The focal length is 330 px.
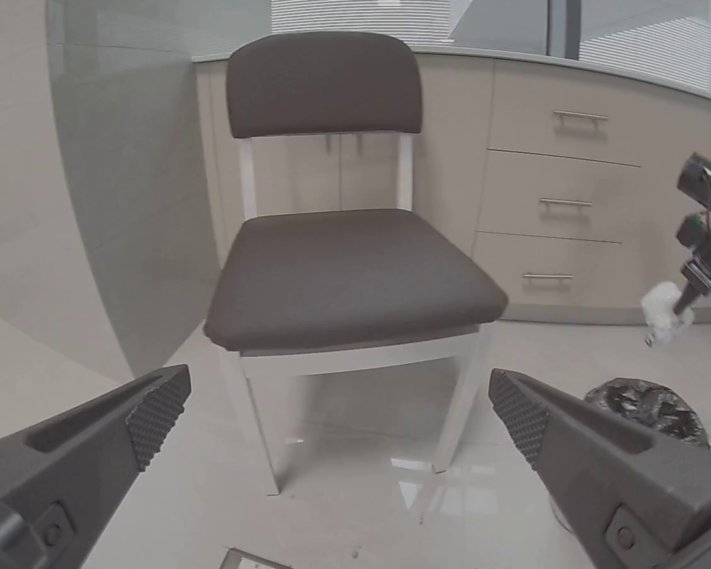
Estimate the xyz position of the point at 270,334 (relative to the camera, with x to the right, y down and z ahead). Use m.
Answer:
(-0.089, 0.054, 0.342)

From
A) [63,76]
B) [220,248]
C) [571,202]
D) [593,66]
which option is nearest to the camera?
[63,76]

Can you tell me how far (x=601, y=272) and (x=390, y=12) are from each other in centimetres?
119.7

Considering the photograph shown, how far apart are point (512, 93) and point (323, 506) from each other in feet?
3.196

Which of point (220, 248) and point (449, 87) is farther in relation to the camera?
point (220, 248)

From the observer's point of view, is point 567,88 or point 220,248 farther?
point 220,248

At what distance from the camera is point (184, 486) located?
57.5 centimetres

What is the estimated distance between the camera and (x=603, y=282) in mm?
874

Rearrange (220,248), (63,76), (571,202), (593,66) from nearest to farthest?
1. (63,76)
2. (593,66)
3. (571,202)
4. (220,248)

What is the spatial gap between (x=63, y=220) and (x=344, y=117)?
0.598 metres

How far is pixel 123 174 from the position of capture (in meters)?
0.570

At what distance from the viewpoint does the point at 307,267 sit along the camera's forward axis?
0.445m

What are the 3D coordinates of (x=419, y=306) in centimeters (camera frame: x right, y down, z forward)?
(7.3, 2.6, 37.5)

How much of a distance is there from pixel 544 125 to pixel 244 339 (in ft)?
2.632

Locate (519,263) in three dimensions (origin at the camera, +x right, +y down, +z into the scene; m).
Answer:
(0.472, -0.047, 0.889)

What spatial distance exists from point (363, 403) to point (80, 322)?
0.719 m

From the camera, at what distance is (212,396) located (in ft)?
2.546

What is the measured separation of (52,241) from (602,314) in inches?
62.52

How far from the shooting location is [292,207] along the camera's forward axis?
2.966 feet

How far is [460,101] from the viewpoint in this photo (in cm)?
68.0

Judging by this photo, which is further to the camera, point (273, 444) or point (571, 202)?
point (571, 202)

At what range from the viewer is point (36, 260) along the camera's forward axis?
1.873 ft

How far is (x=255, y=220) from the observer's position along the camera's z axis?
60.7 cm
